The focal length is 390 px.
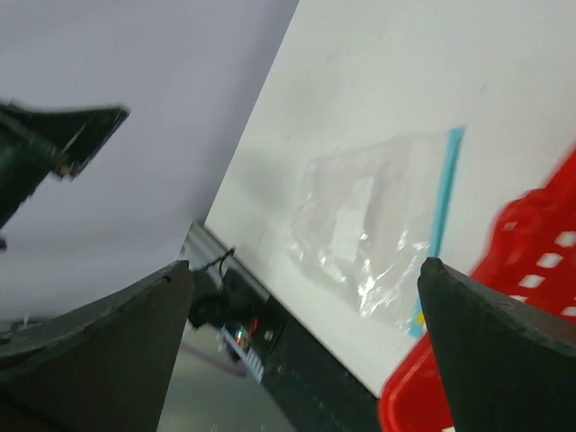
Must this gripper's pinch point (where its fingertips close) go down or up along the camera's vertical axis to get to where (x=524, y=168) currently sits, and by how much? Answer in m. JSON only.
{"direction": "up", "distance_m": 0.071}

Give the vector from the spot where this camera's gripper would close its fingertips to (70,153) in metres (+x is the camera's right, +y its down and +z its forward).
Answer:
(-0.220, -0.080, 0.243)

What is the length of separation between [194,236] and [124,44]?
16.43 inches

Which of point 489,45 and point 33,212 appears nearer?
point 489,45

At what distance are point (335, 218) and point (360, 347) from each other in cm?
19.8

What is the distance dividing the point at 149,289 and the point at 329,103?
24.33 inches

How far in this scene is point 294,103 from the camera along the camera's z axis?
0.750 m

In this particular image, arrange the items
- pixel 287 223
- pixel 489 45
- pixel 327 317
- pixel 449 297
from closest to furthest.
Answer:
pixel 449 297 < pixel 489 45 < pixel 327 317 < pixel 287 223

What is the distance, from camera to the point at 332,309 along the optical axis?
0.575m

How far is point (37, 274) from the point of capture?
0.824 metres

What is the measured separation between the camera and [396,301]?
50.0cm

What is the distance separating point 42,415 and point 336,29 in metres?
0.756

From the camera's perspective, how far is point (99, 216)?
83.6cm

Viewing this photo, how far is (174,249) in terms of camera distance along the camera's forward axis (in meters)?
0.962

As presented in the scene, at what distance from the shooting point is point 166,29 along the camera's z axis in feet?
2.467

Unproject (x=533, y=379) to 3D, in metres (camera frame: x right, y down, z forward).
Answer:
(0.047, 0.031, 0.072)

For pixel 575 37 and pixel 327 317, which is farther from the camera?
pixel 327 317

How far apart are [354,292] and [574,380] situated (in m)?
0.502

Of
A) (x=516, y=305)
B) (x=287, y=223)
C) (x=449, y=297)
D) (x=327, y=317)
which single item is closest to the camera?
(x=516, y=305)

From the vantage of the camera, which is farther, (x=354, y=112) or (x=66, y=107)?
(x=66, y=107)

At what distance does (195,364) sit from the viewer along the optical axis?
811mm

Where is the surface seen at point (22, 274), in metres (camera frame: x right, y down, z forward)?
(-0.541, 0.118, 0.809)

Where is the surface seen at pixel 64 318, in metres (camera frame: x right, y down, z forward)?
(-0.052, 0.024, 0.091)

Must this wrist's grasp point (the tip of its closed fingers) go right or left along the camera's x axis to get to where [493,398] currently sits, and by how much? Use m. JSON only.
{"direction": "right", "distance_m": 0.043}

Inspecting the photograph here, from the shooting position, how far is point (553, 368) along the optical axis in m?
0.065

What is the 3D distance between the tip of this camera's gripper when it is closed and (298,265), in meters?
0.502

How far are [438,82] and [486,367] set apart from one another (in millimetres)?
511
